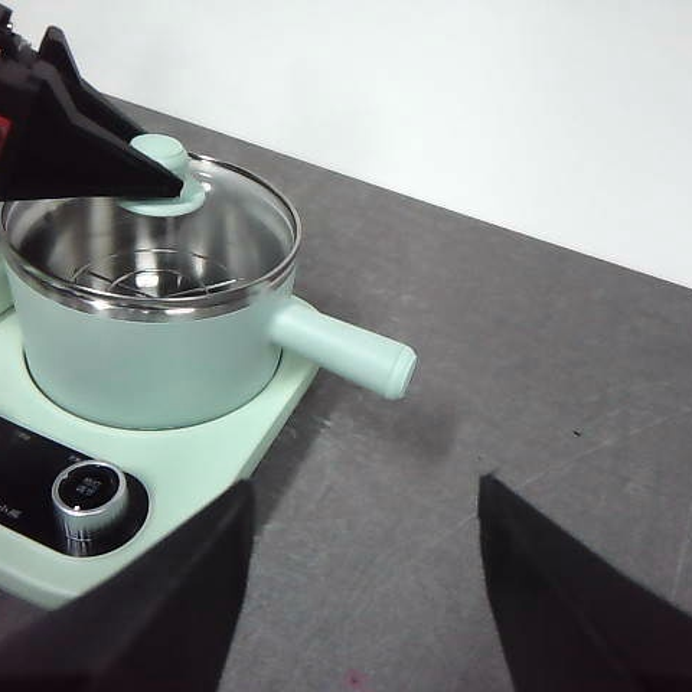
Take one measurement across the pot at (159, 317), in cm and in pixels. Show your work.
True span ≈ 14.4 cm
Edges: (189, 158), (223, 414)
Apparent span = sqrt((223 - 189)^2 + (414 - 158)^2) = 258 px
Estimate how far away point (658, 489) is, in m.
0.480
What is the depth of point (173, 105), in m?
0.809
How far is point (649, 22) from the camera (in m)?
0.602
